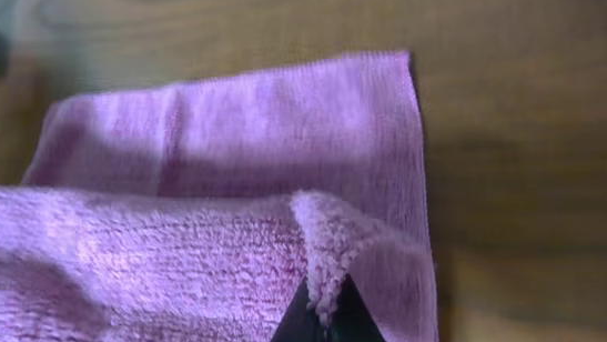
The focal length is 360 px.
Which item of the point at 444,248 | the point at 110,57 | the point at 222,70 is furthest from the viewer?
the point at 110,57

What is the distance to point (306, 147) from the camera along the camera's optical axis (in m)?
0.186

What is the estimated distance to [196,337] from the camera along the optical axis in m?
0.158

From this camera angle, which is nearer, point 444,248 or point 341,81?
point 444,248

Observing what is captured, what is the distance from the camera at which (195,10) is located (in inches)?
9.85

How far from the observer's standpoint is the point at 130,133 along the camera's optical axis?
0.805 ft

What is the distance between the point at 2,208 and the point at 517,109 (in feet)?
0.821

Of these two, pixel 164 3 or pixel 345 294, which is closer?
pixel 345 294

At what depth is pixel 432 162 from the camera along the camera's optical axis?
157 millimetres

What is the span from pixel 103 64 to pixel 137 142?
8.5 cm

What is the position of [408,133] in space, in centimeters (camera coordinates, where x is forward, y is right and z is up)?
(16.4, 4.9, 1.7)

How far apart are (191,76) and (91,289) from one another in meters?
0.136

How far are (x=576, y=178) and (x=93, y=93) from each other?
305 millimetres

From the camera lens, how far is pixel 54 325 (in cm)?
16.9

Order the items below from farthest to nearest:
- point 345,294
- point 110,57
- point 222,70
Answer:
1. point 110,57
2. point 222,70
3. point 345,294

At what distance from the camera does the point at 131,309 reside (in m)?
0.168

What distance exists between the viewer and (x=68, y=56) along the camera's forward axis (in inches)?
11.98

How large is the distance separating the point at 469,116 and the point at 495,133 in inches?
0.52

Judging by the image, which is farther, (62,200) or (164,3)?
(164,3)

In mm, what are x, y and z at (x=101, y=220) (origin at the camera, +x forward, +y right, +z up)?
(167, -91, -22)

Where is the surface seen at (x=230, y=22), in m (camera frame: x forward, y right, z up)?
(0.233, -0.047, 0.095)

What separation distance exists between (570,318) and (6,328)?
23.1 cm

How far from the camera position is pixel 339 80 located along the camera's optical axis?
0.615 ft
